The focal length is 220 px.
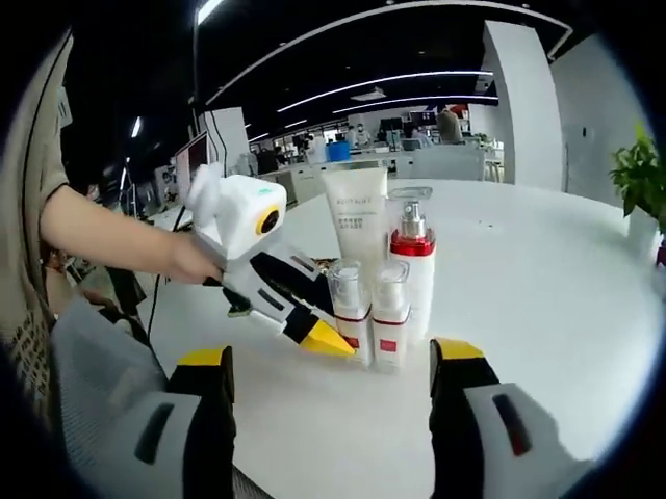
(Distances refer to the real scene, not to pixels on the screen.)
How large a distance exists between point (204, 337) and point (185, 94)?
0.577 meters

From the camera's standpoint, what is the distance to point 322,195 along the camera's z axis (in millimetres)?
990

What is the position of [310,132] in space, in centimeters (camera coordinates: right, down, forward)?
(-52.7, -292.1, 496.3)

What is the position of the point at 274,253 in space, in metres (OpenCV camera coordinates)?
(-0.056, 0.005, 0.210)

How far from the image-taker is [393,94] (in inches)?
169.96

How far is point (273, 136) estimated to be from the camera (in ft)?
16.240

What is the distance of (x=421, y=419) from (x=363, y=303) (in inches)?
4.95

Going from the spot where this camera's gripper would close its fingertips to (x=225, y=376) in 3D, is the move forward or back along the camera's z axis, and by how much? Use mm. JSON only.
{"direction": "back", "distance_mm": 54}

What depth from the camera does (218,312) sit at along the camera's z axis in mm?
337

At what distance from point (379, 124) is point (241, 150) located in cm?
333.8

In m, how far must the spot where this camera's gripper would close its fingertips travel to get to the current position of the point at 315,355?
0.131

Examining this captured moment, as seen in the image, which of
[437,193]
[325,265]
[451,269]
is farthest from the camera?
[437,193]

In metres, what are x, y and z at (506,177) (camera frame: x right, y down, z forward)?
(2.215, -0.903, 2.013)

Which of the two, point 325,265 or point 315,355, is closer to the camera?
point 315,355

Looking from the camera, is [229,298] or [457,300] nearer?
[229,298]

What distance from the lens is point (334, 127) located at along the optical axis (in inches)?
195.05

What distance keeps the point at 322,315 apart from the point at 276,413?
0.501 feet

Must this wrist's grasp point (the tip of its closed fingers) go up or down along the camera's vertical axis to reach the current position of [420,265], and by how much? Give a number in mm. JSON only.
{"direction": "up", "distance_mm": 41}

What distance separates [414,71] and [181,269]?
500.5 cm

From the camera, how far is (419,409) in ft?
0.485

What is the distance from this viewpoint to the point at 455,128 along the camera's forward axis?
9.434ft

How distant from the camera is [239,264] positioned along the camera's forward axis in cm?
17.2

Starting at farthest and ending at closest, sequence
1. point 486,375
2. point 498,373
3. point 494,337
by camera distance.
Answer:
1. point 494,337
2. point 498,373
3. point 486,375

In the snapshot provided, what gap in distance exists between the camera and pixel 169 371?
0.704 feet

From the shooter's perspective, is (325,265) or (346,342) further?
(325,265)

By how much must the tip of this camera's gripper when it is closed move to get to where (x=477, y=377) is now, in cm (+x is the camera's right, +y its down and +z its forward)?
(4.8, -0.3, -6.5)

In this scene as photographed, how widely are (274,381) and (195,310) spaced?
24.5 cm
